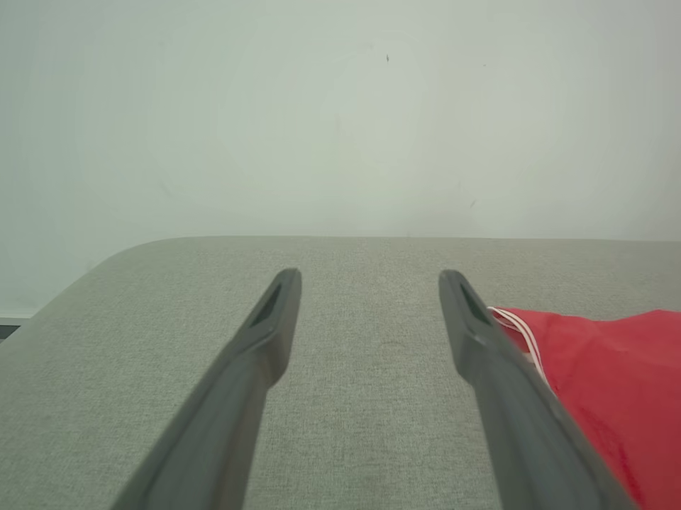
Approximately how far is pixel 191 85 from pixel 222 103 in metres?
0.058

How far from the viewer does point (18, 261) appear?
2.502 feet

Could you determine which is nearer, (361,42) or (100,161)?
(361,42)

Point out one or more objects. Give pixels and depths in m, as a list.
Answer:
- red garment (668, 397): 0.219 m

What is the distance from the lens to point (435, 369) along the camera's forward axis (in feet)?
0.896

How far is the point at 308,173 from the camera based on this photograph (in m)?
0.662

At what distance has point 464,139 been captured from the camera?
62.7 cm

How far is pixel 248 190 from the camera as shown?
26.78 inches

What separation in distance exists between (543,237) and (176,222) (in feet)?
2.518

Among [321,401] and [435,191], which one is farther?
[435,191]

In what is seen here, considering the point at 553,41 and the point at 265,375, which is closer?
the point at 265,375

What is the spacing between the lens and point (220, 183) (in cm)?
67.5

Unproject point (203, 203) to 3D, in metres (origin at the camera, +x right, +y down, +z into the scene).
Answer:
(-0.269, -0.104, 0.695)

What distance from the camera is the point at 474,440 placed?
0.225 m

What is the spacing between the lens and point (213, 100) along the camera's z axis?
0.606 metres

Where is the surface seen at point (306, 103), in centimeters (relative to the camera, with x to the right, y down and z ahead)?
(-6.0, -27.0, 60.5)

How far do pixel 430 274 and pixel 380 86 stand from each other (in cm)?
37.3

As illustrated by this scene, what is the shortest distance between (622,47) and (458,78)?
294 millimetres
